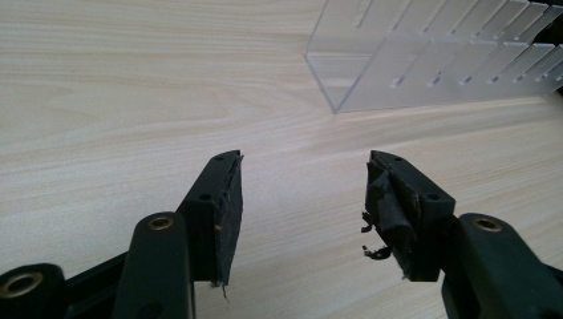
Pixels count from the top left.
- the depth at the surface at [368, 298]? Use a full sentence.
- The distance between the lens and the surface at [368, 298] is 151 mm.
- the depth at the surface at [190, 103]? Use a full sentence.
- The distance between the lens and the surface at [190, 103] is 186 mm.
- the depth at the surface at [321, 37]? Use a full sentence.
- The distance between the lens and the surface at [321, 37] is 236 mm.
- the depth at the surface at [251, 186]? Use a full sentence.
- The distance between the lens and the surface at [251, 186] is 167 mm.
